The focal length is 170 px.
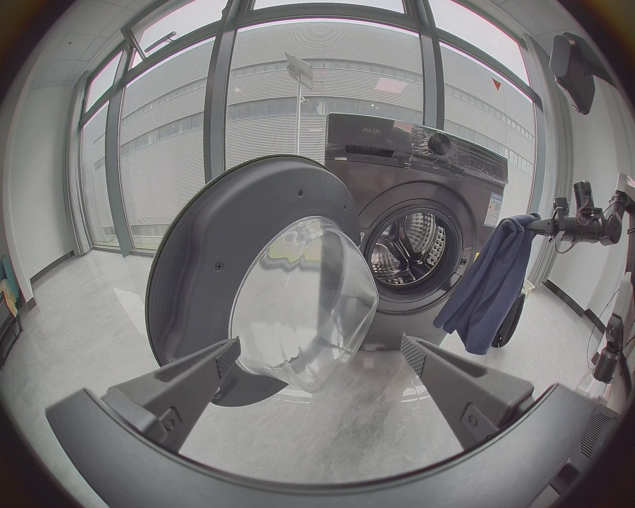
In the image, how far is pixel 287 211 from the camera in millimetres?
200

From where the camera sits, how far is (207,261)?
0.14m

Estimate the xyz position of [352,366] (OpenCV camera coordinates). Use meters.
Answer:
(0.145, 0.459, 0.611)

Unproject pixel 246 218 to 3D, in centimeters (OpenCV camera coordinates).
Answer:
(-6.8, -3.4, 15.7)

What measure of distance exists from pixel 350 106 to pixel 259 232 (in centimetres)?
121.4

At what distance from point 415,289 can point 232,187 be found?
62.7 centimetres

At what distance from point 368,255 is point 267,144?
3.436ft

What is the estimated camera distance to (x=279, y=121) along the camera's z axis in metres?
0.96

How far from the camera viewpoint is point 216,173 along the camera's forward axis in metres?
1.03

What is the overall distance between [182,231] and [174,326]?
90mm

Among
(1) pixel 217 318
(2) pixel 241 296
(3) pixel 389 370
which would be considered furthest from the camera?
(3) pixel 389 370

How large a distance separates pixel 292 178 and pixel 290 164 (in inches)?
0.72

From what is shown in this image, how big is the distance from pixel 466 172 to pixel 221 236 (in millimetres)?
579

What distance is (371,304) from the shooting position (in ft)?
1.10

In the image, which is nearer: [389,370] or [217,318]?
[217,318]

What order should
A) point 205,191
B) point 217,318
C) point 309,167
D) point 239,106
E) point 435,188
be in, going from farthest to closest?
point 239,106 → point 435,188 → point 309,167 → point 217,318 → point 205,191

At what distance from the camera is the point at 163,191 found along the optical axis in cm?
112.0

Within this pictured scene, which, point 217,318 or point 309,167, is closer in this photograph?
point 217,318

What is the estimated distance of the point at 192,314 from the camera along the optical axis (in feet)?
0.43

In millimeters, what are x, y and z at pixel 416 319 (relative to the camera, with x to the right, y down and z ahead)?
(376, 249, 571)

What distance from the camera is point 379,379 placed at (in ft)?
1.80

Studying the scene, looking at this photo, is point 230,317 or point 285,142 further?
point 285,142

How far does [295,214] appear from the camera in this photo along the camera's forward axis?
0.693ft
